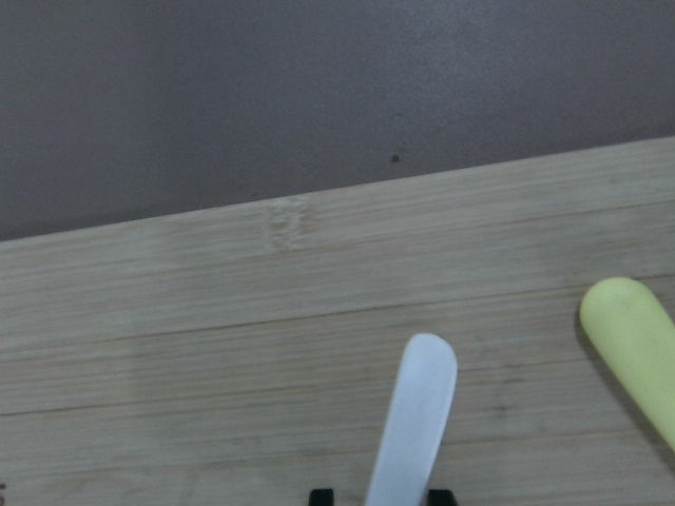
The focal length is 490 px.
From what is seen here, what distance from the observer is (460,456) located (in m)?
0.155

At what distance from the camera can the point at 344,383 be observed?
161 mm

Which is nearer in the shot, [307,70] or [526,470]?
[526,470]

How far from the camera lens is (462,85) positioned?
0.168 m

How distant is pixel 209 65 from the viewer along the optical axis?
184 millimetres

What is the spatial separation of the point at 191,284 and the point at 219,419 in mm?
47

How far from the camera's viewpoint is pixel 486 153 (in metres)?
0.166

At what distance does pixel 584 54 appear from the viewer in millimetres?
162

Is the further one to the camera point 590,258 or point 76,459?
point 76,459

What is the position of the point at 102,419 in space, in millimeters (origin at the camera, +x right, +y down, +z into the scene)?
(-83, 59, 172)

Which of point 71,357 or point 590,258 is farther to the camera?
point 71,357

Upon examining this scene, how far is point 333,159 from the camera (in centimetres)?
17.5

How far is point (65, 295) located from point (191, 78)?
0.303 feet

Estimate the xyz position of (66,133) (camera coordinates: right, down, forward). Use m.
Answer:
(-0.106, -0.046, 0.191)

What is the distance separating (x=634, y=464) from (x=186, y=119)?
0.190 meters

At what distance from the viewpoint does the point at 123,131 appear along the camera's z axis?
0.187 metres

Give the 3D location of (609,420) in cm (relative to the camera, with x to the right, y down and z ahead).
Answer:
(8.3, 5.2, 15.0)

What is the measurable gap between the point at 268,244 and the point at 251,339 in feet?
0.109

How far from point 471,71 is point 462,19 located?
0.062 feet

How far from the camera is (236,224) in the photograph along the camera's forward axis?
0.555ft
